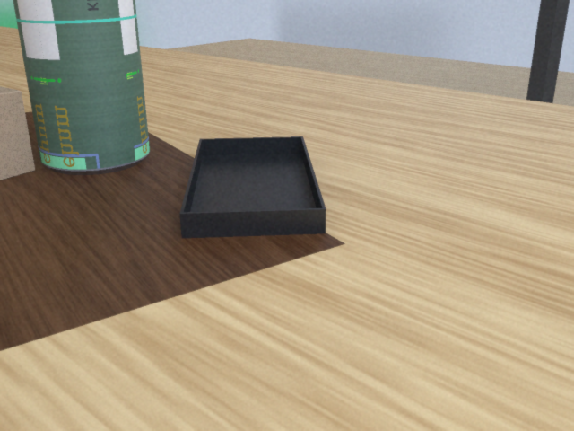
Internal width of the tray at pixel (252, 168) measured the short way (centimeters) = 6.3
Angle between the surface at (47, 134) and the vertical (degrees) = 0
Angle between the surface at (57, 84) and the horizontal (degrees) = 90
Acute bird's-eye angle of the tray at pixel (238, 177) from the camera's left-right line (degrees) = 87
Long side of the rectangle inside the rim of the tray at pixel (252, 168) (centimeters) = 12.0
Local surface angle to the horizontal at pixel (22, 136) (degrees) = 90
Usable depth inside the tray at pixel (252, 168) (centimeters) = 1.1
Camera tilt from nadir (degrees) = 67
